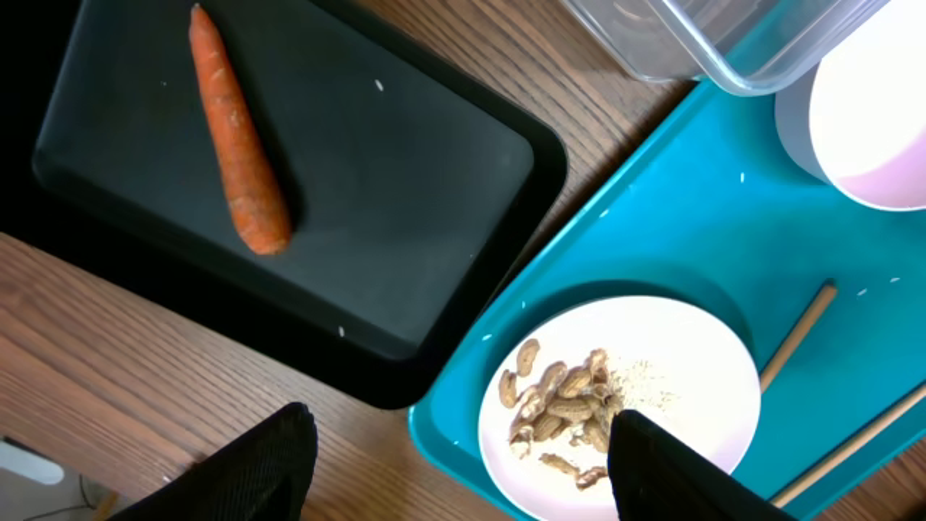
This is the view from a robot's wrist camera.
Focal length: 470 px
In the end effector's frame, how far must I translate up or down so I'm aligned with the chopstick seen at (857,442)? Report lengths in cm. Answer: It's 19.7 centimeters down in the gripper's frame.
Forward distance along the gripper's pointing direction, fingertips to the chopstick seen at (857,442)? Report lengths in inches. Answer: 7.0 inches from the fingertips.
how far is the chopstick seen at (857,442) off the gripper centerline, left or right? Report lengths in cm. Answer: 28.9 centimeters to the right, approximately.
